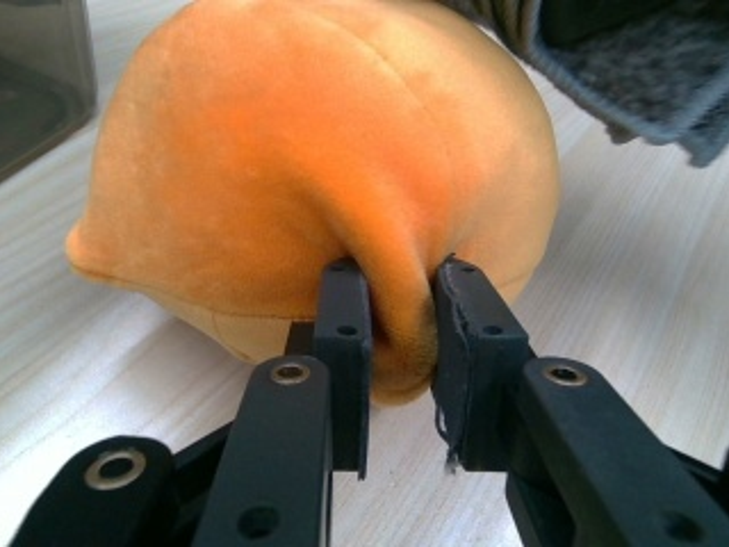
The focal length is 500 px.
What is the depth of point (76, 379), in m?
0.159
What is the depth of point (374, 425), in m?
0.165
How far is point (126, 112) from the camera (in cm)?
10.1
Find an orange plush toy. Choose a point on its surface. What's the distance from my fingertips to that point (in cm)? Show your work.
Where the fingertips would meet: pixel (400, 301), depth ≈ 11.2 cm
Orange plush toy: pixel (351, 172), depth ≈ 9.2 cm
Ahead = object depth − fingertip depth = 9.2 − 11.2 = -2.0 cm
Right of the fingertips ≈ -1.1 cm
Down from the fingertips ≈ -2.5 cm
Distance = √(ahead² + right² + down²) = √((-2.0)² + (-1.1)² + (-2.5)²) = 3.4 cm
